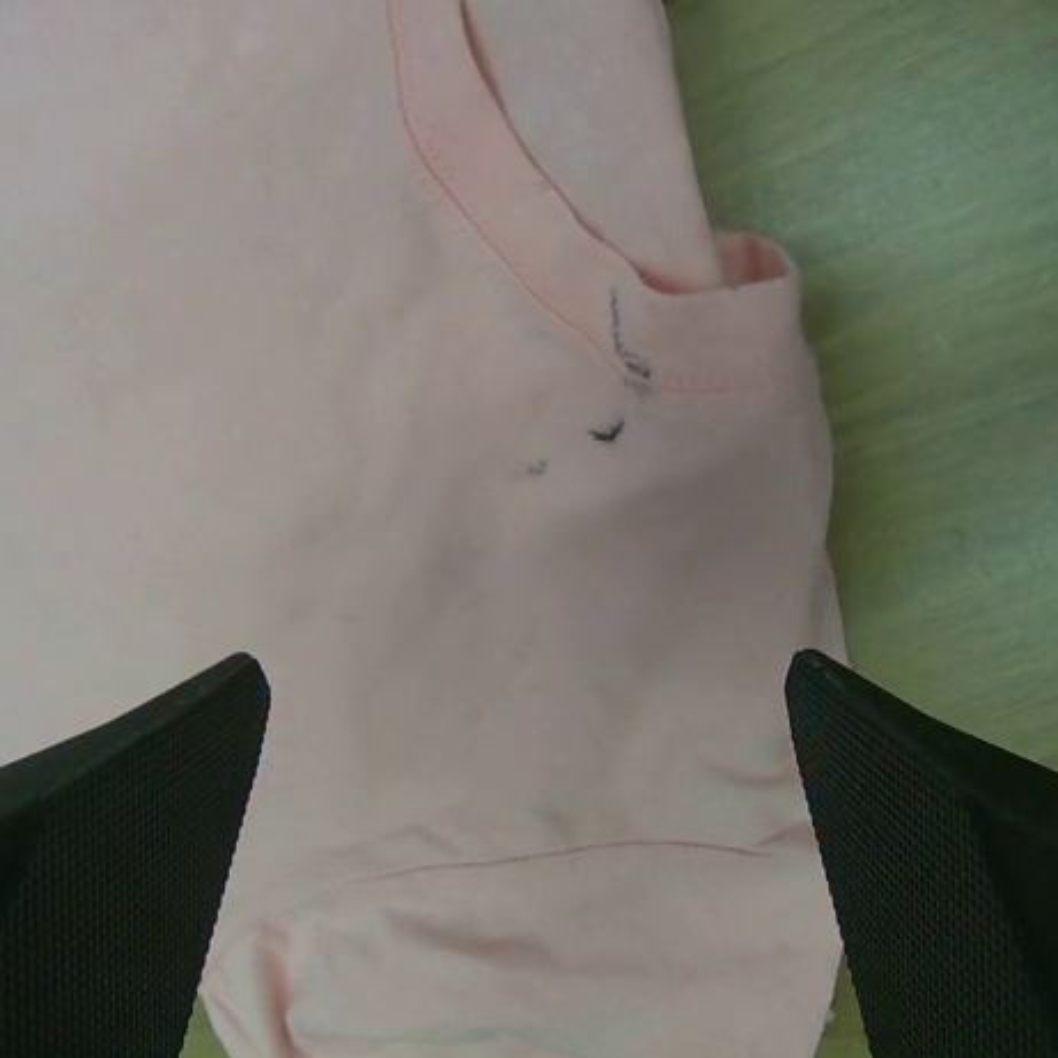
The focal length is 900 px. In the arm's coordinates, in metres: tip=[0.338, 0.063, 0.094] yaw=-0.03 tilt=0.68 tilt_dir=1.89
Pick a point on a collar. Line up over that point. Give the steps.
Collar: at (574, 255)
Where the gripper would land: (618, 560)
Offset right in the image ≈ -0.010 m
Offset up in the image ≈ 0.073 m
Image right, in the arm's axes = (cos(yaw), sin(yaw)) = (cos(-0.03), sin(-0.03)) = (1.000, -0.030)
Image up, in the arm's axes = (-sin(yaw), cos(yaw)) = (0.030, 1.000)
Move = offset right · image right + offset up · image up = -0.010 · (1.000, -0.030) + 0.073 · (0.030, 1.000) = (-0.008, 0.073) m
New position = tip + move = (0.338, 0.063) + (-0.008, 0.073) = (0.330, 0.136) m
Length of the move = √((-0.008)² + 0.073²) = 0.073 m
Already lined up (within 0.02 m)? 0.073 ≥ 0.02, so no
